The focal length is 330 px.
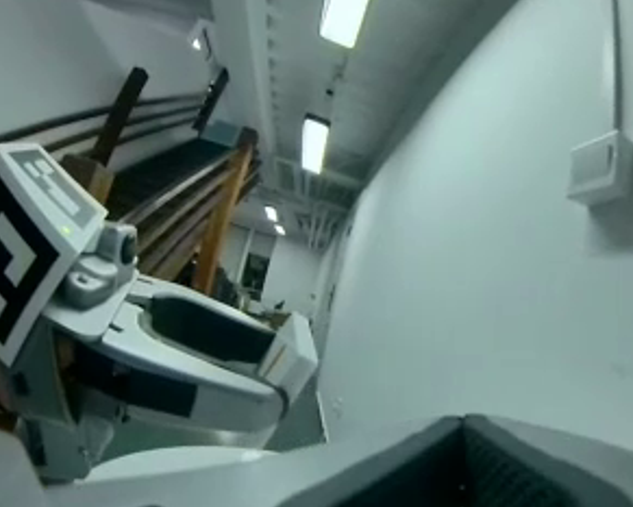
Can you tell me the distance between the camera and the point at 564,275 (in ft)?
1.264

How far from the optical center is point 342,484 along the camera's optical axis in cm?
6.8

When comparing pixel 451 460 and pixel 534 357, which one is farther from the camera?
pixel 534 357

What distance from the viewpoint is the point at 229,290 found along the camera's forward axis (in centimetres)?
430.4

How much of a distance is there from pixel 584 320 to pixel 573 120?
369 millimetres

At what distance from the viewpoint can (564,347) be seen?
0.351m

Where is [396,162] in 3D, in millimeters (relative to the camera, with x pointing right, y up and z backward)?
(503, 613, -2129)

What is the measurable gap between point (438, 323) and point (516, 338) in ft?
1.163

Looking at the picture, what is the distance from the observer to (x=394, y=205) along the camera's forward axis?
1.810 metres

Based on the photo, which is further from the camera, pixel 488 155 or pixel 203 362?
pixel 488 155

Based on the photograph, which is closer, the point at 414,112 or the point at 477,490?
the point at 477,490

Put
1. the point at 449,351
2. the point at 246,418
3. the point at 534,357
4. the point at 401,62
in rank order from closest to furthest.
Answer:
1. the point at 246,418
2. the point at 534,357
3. the point at 449,351
4. the point at 401,62

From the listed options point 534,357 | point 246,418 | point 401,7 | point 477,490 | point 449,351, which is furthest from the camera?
point 401,7

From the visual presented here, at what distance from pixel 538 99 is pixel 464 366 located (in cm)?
62.5

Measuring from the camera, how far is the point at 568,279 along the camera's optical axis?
14.67 inches

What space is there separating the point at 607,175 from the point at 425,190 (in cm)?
99.1

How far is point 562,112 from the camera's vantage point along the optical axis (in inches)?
18.37

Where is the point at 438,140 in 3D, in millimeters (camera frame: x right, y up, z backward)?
(479, 484, -1279)

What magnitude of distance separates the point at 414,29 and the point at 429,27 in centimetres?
9.7

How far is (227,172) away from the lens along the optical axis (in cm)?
324.3

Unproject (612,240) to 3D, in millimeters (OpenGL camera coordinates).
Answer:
(369, 18, -302)

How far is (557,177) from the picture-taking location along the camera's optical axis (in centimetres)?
44.8

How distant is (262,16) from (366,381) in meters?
2.198
